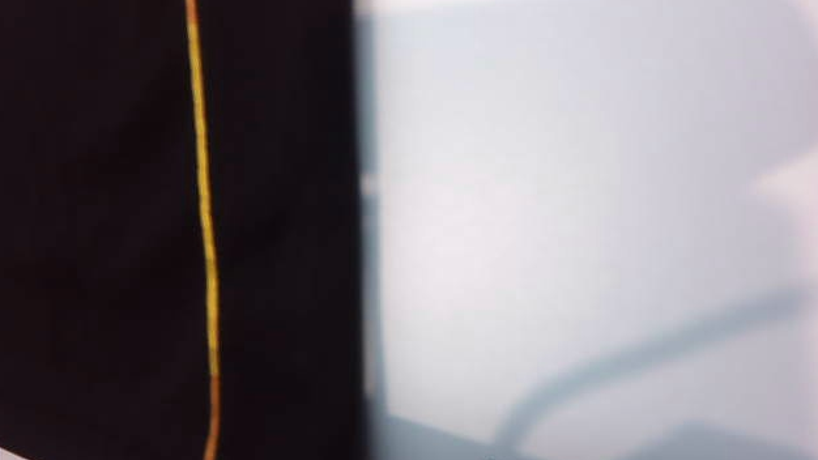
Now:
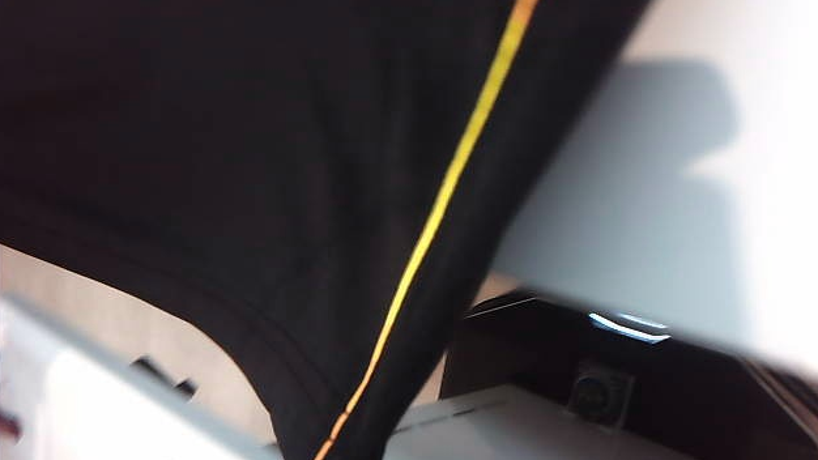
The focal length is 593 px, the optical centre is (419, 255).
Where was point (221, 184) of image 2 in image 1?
out of view
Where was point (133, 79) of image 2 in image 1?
out of view
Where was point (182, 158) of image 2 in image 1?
out of view
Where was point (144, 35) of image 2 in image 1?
out of view
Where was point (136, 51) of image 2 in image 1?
out of view
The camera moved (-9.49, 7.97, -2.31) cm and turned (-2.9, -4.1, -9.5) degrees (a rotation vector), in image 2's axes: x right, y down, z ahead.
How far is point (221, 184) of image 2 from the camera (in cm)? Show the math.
Match in image 1: out of view, so can't triangulate
Depth by eye ≈ 27.8 cm
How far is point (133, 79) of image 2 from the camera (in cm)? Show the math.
Match in image 1: out of view, so can't triangulate
Depth by eye ≈ 30.2 cm
